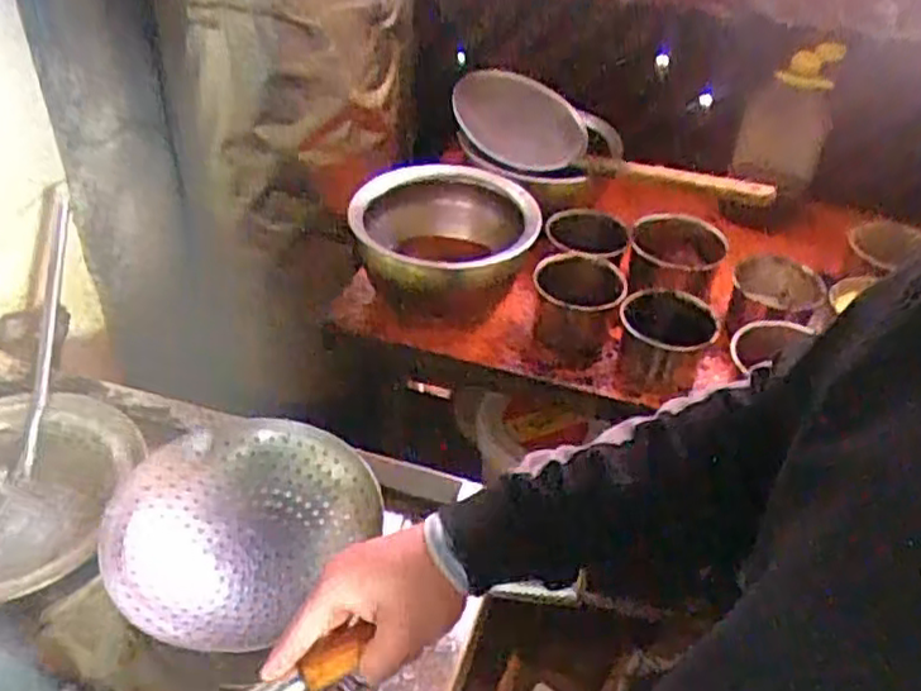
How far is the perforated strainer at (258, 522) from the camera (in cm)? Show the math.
Opposite edges: (100, 527), (382, 527)
True size ≈ 31.8 cm
Size in pixels = 382 - 100 = 282 px
Focal length ≈ 820 px
Depth = focal length * true size / size in pixels = 820 * 31.8 / 282 = 92.5 cm
